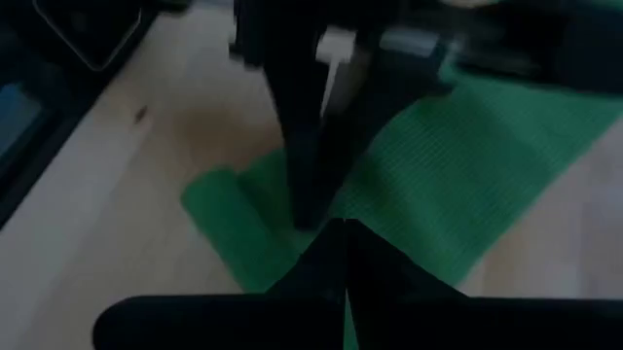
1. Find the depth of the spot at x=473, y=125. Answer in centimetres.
16.5 centimetres
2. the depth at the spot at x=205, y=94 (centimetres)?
16.2 centimetres
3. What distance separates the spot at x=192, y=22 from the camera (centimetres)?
17.6 centimetres
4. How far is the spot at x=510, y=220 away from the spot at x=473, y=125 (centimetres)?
5.1 centimetres
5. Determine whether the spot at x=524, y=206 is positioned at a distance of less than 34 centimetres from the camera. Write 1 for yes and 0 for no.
1
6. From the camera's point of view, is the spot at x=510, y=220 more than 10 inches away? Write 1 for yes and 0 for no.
0
